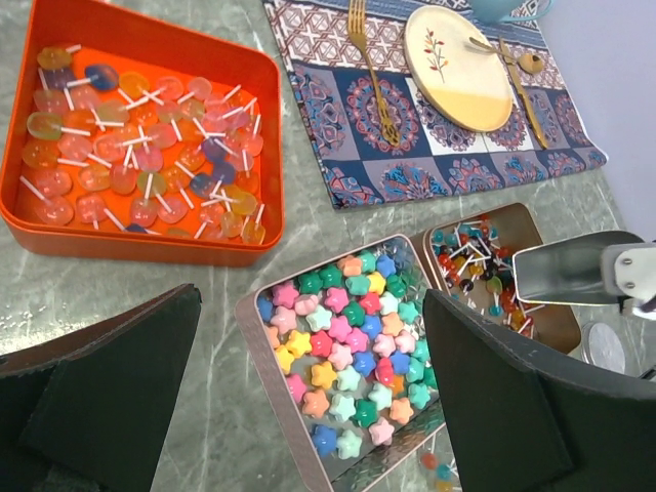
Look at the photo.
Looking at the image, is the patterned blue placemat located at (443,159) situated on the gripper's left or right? Pretty sure it's right.
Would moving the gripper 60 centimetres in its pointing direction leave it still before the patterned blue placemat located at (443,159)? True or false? False.
